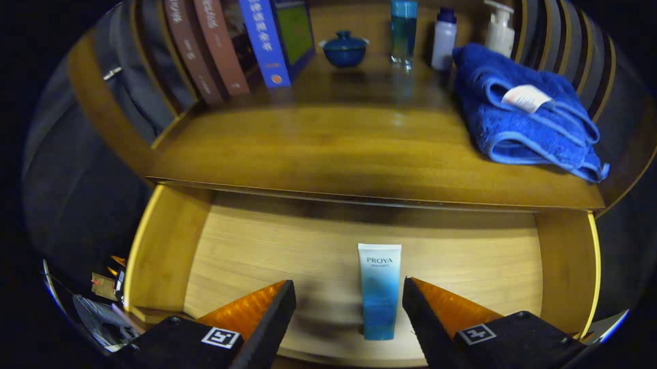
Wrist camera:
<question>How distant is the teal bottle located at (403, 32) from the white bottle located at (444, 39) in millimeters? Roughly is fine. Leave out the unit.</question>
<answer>58</answer>
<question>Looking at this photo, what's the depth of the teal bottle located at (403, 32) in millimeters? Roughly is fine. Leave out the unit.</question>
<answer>225</answer>
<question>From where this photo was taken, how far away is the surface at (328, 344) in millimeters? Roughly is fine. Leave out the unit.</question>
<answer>177</answer>
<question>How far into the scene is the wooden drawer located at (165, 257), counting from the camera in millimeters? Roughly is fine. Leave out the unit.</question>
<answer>200</answer>
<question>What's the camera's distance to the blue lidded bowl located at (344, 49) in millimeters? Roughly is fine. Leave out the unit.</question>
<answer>248</answer>
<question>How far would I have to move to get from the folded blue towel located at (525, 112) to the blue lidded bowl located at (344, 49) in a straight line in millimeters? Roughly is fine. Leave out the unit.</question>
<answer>235</answer>
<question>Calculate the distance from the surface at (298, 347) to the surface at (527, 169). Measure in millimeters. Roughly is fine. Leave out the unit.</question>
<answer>307</answer>
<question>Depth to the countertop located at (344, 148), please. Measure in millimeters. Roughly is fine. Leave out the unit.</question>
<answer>182</answer>
